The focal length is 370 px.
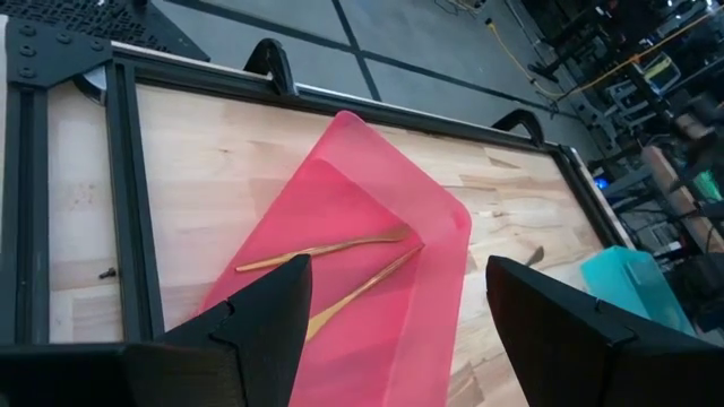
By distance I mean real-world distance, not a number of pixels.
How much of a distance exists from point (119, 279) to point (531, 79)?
4.092 meters

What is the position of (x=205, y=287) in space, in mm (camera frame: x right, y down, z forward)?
(-117, 59, 267)

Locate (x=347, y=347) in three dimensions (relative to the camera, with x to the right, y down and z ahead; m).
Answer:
(-0.015, 0.119, 0.309)

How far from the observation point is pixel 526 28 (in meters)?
4.449

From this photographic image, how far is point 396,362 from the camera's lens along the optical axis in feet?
1.074

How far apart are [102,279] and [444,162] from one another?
44.2 cm

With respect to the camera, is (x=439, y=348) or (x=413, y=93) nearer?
(x=439, y=348)

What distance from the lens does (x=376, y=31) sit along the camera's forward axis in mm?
2243

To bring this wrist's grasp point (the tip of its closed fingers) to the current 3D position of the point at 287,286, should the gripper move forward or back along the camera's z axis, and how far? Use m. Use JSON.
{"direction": "back", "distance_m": 0.027}

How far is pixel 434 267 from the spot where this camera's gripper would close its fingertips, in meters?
0.283

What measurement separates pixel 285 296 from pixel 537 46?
196.83 inches

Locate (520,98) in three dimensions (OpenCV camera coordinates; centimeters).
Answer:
(135.8, -94.6, 319.0)

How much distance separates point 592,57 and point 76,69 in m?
4.577

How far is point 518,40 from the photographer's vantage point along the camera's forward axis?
4074 millimetres

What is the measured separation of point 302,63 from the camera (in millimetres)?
1672

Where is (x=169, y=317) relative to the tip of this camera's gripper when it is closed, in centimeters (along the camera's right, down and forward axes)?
(-14.2, 5.5, 13.5)

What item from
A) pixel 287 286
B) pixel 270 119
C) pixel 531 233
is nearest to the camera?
pixel 287 286

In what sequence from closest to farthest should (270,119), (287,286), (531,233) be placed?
(287,286), (270,119), (531,233)

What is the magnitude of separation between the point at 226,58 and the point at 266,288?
1.550m

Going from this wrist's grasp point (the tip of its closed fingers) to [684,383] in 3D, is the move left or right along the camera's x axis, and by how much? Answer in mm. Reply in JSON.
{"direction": "right", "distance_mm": 31}

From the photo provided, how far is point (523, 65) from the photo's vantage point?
3.722m

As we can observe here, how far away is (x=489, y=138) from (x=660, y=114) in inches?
149.88

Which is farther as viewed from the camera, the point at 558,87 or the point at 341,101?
the point at 558,87

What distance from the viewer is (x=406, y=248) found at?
0.405 m

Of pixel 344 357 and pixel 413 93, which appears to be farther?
pixel 413 93

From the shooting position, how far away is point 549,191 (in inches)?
28.67

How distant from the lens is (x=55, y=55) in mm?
259
